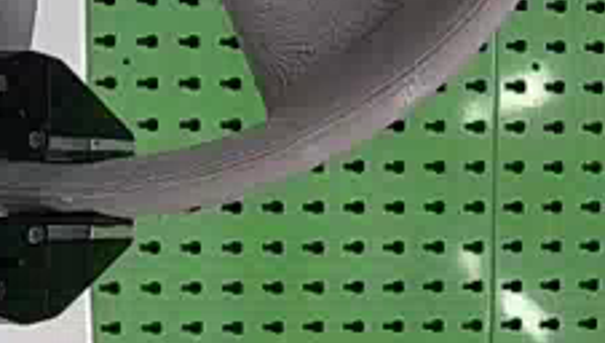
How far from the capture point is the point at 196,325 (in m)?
0.729

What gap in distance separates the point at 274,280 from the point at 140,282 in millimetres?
163

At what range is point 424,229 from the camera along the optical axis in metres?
0.704

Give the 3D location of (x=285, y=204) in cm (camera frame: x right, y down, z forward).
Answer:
(-2.0, 4.2, 71.7)

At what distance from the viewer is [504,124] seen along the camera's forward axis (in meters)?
0.698

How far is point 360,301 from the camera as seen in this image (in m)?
0.710

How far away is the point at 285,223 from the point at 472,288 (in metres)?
0.248

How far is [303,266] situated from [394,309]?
4.92 inches

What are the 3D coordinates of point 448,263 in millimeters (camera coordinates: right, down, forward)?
(182, 115, 702)

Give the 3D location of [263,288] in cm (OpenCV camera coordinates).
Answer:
(-4.6, 14.4, 71.9)

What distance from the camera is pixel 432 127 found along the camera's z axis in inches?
27.87

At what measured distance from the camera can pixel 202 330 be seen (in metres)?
0.729

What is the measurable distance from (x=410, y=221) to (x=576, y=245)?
212mm

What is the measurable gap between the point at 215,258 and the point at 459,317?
310 millimetres

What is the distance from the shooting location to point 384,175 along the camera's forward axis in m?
0.707

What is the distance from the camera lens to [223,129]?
721mm

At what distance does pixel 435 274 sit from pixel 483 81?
247 millimetres

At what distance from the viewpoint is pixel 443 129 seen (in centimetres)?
70.7
